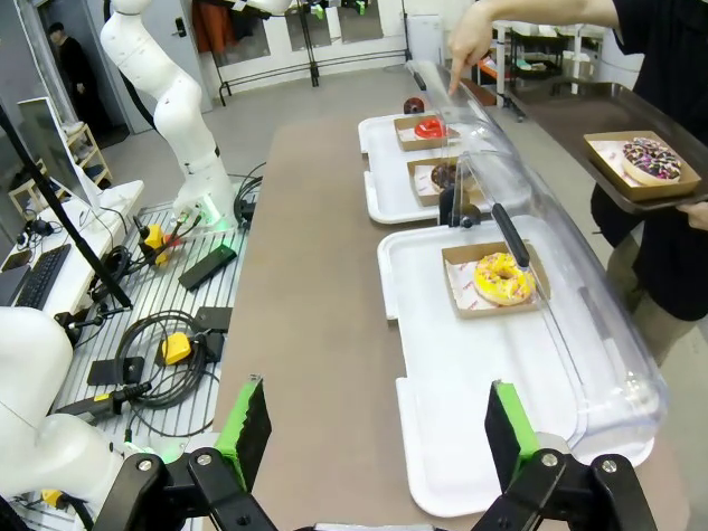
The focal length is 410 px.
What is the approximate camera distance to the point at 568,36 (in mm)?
2547

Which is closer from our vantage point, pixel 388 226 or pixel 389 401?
pixel 389 401

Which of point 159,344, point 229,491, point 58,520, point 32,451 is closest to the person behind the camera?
point 229,491

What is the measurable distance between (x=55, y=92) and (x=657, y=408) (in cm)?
457.3

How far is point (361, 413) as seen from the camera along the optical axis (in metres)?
0.49

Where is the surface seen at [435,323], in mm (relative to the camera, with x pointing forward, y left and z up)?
(568, -117, -83)

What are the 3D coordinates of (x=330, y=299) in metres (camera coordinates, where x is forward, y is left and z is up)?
(0.638, 0.037, -0.053)

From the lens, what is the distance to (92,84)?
3.49m

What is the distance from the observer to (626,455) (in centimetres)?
36.4

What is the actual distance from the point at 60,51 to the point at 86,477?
448.9 cm

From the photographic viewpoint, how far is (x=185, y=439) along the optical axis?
633 mm

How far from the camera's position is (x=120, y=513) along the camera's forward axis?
0.07m

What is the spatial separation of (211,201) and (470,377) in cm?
82.1

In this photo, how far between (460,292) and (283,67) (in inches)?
164.63

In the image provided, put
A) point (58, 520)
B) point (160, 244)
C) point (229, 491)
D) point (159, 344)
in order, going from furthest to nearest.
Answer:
point (160, 244) → point (159, 344) → point (58, 520) → point (229, 491)

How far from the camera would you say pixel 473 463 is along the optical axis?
1.354 ft

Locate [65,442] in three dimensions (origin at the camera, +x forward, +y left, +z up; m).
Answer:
(0.369, 0.352, -0.212)

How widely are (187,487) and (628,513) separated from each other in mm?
107

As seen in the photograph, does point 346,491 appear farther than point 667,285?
No

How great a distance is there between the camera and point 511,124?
285.8cm

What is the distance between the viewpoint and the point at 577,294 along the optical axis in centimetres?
36.1

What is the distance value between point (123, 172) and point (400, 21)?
125.14 inches

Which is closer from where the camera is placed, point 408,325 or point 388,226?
point 408,325
